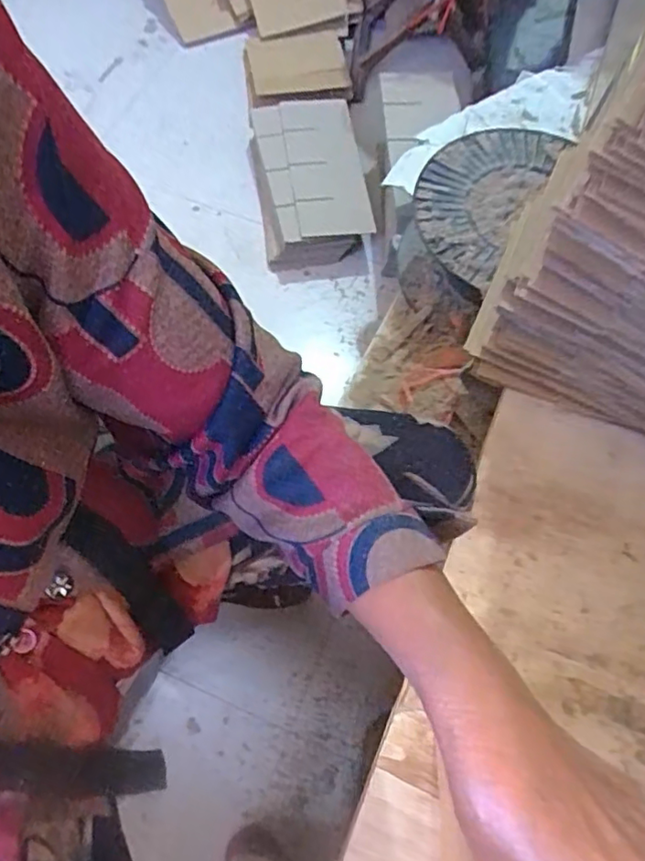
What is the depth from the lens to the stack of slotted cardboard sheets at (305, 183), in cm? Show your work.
Opposite edges: (298, 99), (324, 266)
Real size across the view ≈ 31.7 cm
Apparent size = √((324 - 298)² + (266 - 99)²) = 169 px
Focal length ≈ 580 px
Depth = focal length × real size / apparent size = 580 × 31.7 / 169 = 108.8 cm
